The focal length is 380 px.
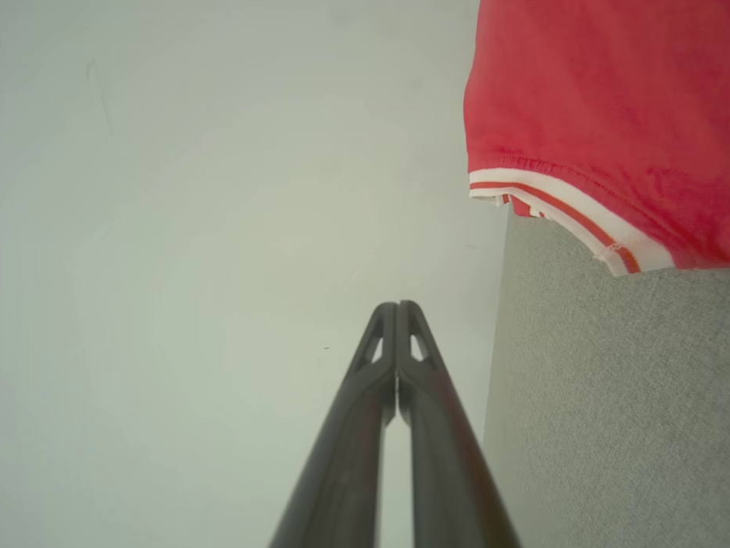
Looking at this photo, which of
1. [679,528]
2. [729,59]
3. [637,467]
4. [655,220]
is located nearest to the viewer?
[729,59]

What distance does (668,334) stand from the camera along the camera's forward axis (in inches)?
6.26

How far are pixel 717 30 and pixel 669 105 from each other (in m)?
0.023

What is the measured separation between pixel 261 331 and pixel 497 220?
0.435 meters

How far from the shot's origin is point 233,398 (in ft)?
2.462

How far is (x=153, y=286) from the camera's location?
2.165ft

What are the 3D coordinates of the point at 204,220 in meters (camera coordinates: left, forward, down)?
(0.239, 0.602, -0.081)

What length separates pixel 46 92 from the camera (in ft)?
1.799

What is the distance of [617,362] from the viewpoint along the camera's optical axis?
0.652 ft

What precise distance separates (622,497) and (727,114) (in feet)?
0.663

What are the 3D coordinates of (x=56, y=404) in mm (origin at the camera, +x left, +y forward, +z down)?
(597, 790, 254)

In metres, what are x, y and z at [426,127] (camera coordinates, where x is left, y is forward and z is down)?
(-0.083, 0.512, -0.199)

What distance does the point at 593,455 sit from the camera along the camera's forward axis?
8.84 inches

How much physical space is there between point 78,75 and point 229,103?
204 millimetres

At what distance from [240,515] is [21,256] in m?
0.691

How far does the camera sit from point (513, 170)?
0.184 meters

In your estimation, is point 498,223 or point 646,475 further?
point 498,223

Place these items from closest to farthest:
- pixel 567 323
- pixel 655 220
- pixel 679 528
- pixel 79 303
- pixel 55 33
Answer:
pixel 655 220
pixel 679 528
pixel 567 323
pixel 55 33
pixel 79 303

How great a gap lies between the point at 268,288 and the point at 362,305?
154 millimetres

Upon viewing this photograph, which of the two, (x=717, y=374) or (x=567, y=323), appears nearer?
(x=717, y=374)

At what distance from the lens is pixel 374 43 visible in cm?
47.6

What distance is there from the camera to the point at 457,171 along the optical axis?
1.746 feet

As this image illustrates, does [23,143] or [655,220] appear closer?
[655,220]
